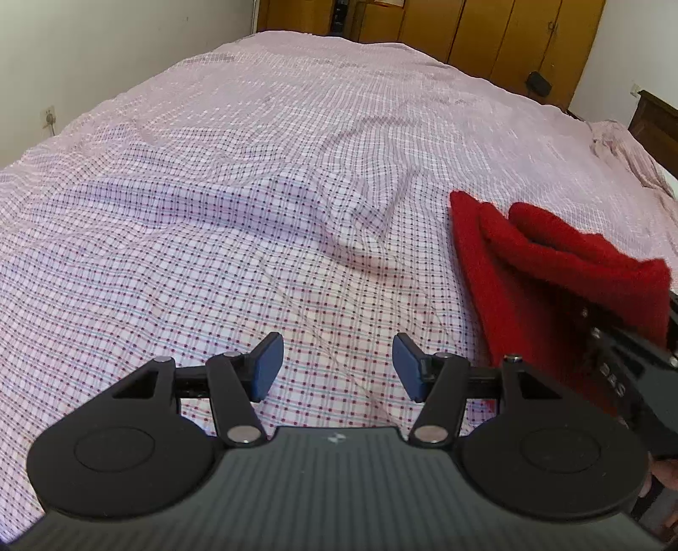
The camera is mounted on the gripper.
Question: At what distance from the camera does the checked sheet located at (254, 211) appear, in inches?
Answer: 9

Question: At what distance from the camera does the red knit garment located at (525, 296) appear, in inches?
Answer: 8

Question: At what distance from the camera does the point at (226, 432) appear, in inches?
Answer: 2

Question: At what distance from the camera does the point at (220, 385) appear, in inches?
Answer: 3

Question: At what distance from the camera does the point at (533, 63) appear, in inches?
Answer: 71

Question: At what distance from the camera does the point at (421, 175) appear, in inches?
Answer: 13

